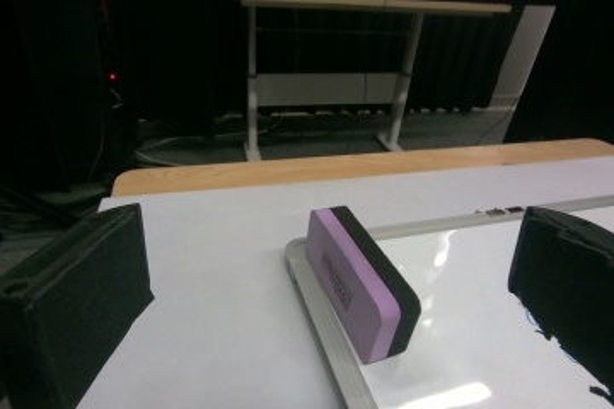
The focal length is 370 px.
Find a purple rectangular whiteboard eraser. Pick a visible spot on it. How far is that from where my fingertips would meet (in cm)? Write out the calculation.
Where the fingertips would meet: at (324, 229), depth ≈ 11.4 cm
Purple rectangular whiteboard eraser: at (372, 297), depth ≈ 21.1 cm
Forward = object depth - fingertip depth = 21.1 - 11.4 = 9.7 cm
Right of the fingertips ≈ 3.6 cm
Down from the fingertips ≈ 4.5 cm
Total distance = √(forward² + right² + down²) = √(9.7² + 3.6² + 4.5²) = 11.3 cm
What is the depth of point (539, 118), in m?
1.30
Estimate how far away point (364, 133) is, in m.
2.16
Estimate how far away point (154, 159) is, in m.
1.78
